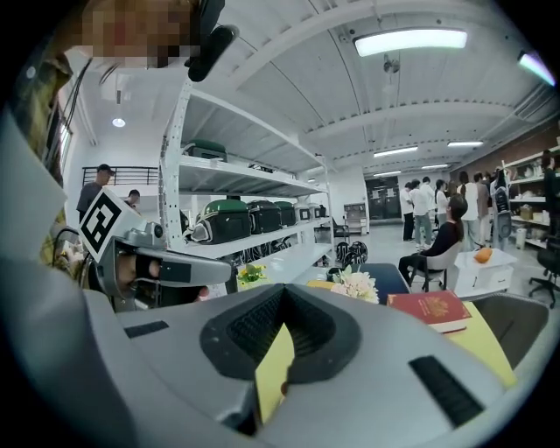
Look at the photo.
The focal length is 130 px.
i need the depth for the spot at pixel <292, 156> about 59.8 in
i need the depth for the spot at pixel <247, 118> about 29.6 in
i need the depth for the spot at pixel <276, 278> about 41.1 in
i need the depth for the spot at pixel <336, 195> about 209.5 in
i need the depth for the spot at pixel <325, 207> about 210.8 in
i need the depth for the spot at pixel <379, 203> about 185.5 in
